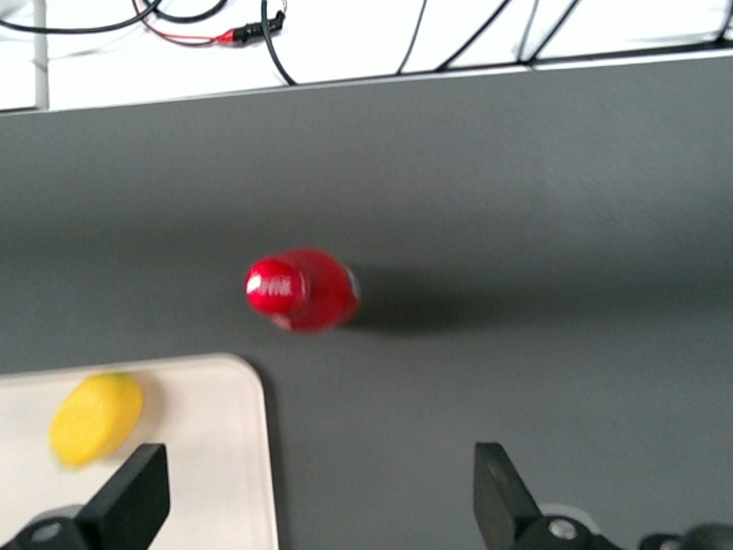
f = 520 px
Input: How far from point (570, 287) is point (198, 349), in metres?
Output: 0.300 metres
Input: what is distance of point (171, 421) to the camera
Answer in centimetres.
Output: 41.7 centimetres
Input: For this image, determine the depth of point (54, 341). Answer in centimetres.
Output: 42.7 centimetres
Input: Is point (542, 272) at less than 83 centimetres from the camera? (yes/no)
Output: yes
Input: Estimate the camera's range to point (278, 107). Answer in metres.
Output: 0.427 metres
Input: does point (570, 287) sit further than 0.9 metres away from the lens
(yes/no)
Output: no
